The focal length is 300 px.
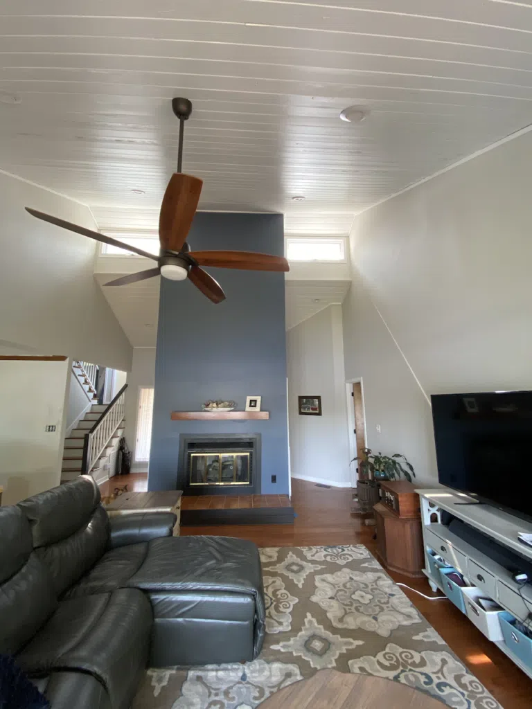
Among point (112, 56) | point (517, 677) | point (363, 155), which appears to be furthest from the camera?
point (363, 155)

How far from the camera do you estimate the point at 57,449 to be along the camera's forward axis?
4500 mm

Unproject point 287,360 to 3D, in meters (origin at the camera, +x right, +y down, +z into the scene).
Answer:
(0.49, 0.13, 6.75)

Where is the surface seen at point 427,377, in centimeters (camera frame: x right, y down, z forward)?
(173, 24, 324)

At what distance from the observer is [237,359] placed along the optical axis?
15.4ft

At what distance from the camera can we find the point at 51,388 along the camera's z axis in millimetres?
4699

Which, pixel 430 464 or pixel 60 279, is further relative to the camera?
pixel 60 279

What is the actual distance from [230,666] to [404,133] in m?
4.19

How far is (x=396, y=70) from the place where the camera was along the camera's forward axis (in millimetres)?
2102

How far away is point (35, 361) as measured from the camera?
476 centimetres

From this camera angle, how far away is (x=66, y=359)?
474 centimetres

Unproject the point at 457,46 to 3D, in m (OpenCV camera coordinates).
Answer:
(1.20, -1.93, 1.89)

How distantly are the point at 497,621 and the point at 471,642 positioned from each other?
322mm

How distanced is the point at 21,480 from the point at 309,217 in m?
6.05

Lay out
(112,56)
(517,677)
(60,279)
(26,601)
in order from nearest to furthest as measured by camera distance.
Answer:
1. (26,601)
2. (517,677)
3. (112,56)
4. (60,279)

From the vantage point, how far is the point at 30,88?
232 cm

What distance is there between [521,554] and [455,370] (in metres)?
1.55

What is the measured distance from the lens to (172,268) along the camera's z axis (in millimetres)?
2350

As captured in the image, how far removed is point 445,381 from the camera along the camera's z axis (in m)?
2.96

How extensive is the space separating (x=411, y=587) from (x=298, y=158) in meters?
4.18

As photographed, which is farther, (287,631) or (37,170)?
(37,170)

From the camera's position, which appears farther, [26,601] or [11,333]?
[11,333]

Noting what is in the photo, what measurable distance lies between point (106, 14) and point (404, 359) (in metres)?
3.84
